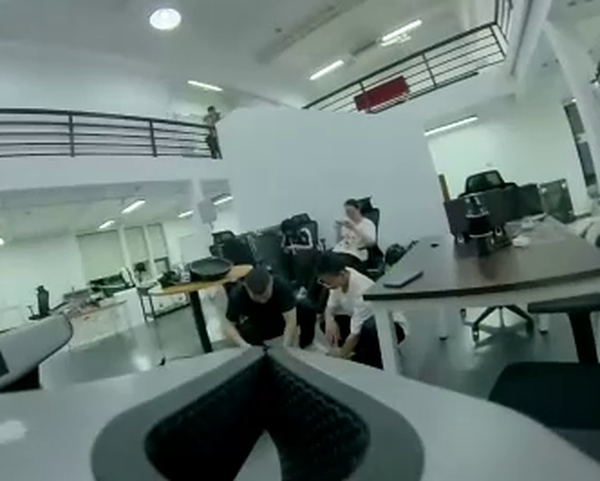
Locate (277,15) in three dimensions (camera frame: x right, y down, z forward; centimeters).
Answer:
(-41.8, -525.8, 519.2)

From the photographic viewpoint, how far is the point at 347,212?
3.16 metres

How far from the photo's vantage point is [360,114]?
3.86 metres

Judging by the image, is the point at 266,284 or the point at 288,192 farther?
the point at 288,192

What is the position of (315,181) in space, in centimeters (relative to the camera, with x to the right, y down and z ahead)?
(25.9, -95.5, 438.6)

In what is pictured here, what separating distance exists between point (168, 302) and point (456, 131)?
21.280ft

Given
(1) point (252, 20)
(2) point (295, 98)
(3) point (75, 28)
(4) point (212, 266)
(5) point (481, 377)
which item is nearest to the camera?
(5) point (481, 377)

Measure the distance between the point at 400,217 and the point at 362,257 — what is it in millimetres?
1235

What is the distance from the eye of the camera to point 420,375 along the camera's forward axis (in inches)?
60.51

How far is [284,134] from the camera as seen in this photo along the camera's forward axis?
4.55m

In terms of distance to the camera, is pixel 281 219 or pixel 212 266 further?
pixel 281 219

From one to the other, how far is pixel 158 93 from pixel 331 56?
521.1cm

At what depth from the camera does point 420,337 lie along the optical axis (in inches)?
78.72

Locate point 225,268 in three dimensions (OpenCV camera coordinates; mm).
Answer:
(-602, 232, 2150)

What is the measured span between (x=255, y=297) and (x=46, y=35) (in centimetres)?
600.0

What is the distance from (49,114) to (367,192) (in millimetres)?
5073

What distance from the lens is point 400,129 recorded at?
3641 mm

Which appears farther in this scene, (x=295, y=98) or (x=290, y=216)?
(x=295, y=98)

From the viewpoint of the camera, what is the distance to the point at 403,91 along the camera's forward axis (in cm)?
482.1

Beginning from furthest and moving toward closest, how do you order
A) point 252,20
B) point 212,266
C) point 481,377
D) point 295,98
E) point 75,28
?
point 295,98 → point 252,20 → point 75,28 → point 212,266 → point 481,377

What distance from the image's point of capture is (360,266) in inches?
119.35

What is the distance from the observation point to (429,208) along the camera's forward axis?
3.66 m

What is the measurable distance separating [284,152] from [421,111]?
2724 mm
